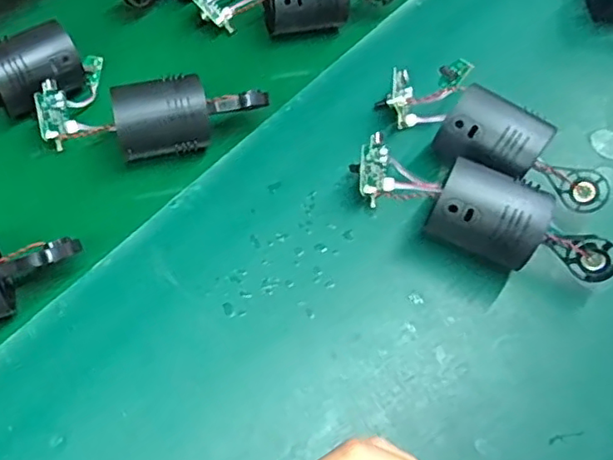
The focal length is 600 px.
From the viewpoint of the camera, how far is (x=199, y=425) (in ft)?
1.14

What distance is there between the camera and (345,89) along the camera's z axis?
0.51 meters

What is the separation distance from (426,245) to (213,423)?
0.599ft

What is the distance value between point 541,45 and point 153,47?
34.8 cm

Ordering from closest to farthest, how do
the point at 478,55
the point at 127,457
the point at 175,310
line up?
the point at 127,457, the point at 175,310, the point at 478,55

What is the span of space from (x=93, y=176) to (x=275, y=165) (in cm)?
13.7

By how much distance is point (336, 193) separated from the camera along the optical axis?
439mm

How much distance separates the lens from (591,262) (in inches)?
15.74

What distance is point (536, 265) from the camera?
0.43 metres

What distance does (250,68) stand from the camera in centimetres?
56.6

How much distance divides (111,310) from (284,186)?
0.15 m

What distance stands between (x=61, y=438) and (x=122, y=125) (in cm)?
20.6

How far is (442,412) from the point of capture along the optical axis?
366 mm

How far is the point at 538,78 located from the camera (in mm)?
540

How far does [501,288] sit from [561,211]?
0.07 m

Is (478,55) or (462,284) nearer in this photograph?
(462,284)

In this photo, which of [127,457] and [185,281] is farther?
[185,281]

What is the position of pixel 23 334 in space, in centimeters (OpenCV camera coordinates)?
(-17.6, 6.5, 36.0)

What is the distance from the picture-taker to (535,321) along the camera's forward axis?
41.0 cm

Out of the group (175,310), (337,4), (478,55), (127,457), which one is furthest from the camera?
(478,55)

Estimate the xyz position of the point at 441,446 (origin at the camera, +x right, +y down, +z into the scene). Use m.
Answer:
(0.076, 0.124, 0.357)

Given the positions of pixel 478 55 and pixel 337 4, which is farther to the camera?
pixel 478 55

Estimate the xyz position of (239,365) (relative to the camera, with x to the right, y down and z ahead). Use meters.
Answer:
(-0.042, 0.083, 0.367)
